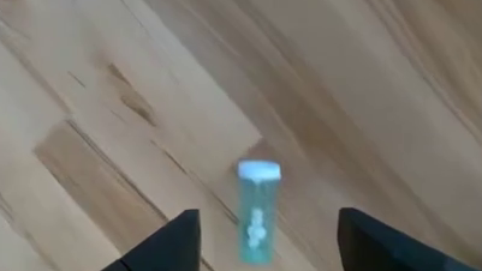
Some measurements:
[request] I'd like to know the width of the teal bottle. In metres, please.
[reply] 0.025 meters
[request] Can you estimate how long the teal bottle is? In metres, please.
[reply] 0.074 meters
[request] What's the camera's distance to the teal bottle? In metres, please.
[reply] 0.269 meters
